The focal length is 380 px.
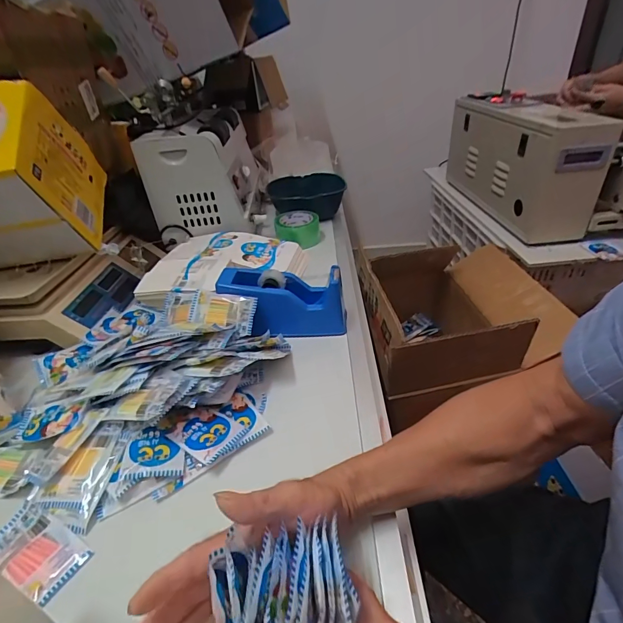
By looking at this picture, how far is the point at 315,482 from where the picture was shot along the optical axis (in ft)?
1.03

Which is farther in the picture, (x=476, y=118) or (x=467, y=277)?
(x=476, y=118)

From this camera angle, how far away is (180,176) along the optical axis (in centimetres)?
82.0

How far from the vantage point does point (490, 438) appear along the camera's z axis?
350mm

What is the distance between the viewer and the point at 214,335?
1.729ft

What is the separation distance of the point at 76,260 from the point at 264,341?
15.03 inches

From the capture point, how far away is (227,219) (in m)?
0.90

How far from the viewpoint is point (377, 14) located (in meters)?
0.71

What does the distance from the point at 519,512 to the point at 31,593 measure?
525mm

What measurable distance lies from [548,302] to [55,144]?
90.9cm

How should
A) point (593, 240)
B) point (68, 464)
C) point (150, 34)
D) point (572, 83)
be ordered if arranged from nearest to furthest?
point (68, 464) → point (150, 34) → point (593, 240) → point (572, 83)

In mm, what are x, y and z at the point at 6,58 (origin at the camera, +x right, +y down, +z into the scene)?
(-415, -344, 518)

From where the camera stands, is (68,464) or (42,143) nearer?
(68,464)

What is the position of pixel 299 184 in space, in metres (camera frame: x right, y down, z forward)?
(-0.032, -0.351, 1.052)

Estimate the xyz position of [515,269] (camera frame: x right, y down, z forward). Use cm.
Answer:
(46.0, -9.5, 86.1)

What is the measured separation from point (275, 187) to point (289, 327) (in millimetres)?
593

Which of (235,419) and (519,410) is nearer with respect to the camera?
(519,410)

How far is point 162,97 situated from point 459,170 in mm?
925

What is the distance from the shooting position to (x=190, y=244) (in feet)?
2.78

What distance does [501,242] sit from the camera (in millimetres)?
976

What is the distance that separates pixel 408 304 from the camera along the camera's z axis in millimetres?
1012

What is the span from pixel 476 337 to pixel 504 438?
0.27 meters

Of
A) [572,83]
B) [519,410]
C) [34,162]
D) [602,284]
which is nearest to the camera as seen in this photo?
[519,410]
